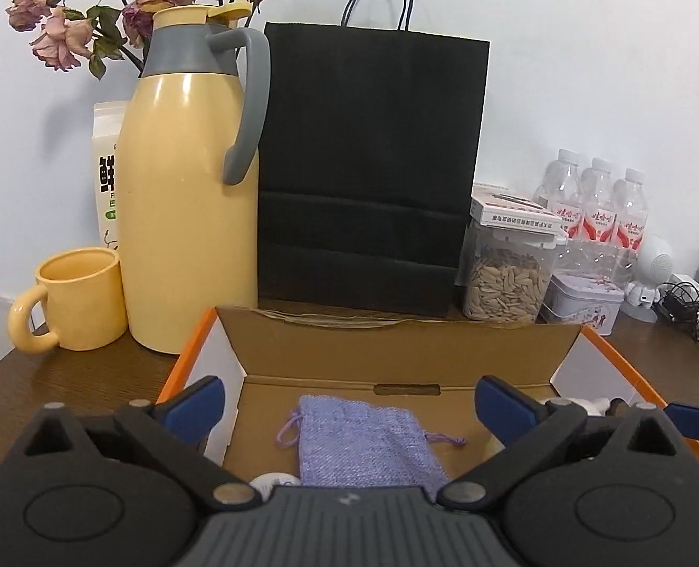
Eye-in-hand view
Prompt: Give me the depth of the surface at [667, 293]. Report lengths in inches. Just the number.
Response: 21

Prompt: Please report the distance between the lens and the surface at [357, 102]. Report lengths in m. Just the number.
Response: 0.40

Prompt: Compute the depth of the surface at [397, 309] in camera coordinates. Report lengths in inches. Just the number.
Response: 19

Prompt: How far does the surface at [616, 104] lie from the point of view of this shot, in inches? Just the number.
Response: 18

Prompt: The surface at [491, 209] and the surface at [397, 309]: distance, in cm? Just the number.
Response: 17

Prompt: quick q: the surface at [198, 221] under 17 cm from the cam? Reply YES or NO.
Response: NO

